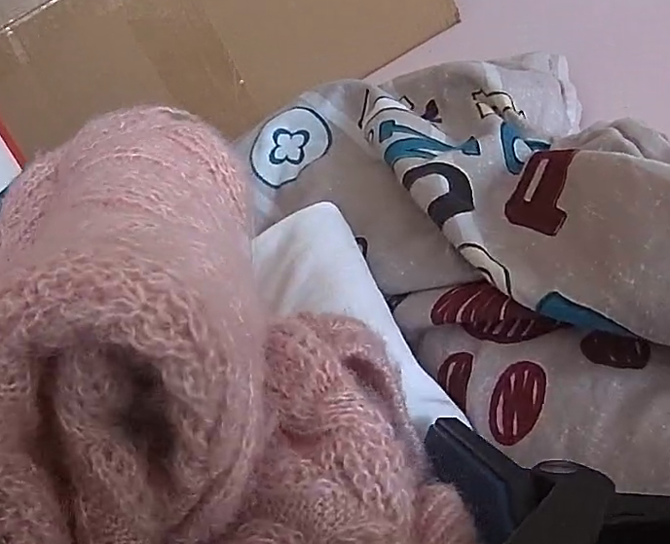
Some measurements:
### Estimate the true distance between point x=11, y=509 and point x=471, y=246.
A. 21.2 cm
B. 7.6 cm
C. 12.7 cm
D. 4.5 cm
C

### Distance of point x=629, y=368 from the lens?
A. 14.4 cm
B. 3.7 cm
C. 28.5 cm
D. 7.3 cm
A

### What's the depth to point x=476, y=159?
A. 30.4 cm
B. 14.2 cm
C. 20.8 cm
C

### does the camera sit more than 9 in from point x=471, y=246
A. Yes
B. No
B

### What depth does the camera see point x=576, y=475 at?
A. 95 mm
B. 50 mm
A

